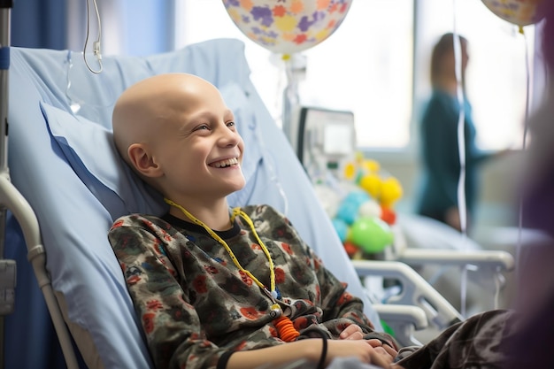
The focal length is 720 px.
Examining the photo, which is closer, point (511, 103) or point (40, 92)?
point (40, 92)

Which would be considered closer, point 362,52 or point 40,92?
point 40,92

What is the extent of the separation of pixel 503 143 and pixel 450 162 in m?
0.65

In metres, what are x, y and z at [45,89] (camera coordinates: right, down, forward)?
(-0.50, -0.21, 1.58)

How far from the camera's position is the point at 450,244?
11.4ft

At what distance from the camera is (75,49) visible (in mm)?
2740

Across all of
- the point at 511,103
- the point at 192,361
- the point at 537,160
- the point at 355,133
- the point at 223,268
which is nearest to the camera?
the point at 537,160

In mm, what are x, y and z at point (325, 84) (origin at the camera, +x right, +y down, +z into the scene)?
(321, -665, 4805)

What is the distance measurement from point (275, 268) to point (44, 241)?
1.51 ft

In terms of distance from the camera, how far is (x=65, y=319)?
48.4 inches

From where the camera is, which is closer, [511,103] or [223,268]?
[223,268]

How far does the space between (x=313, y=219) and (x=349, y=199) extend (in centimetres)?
62

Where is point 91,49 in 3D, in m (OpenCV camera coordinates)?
(-0.66, -0.48, 2.56)

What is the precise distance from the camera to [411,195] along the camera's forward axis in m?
4.89

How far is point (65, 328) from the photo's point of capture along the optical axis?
48.1 inches

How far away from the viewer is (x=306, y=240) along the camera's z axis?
1.77 metres

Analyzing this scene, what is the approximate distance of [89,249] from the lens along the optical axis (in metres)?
1.26

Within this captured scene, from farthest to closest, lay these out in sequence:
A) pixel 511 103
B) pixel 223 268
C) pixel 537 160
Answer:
pixel 511 103, pixel 223 268, pixel 537 160

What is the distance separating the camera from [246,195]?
1.80 m

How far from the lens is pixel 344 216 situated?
237 centimetres

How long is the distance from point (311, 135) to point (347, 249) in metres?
0.39

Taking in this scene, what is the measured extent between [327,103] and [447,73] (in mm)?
896

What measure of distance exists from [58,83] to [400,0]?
371cm
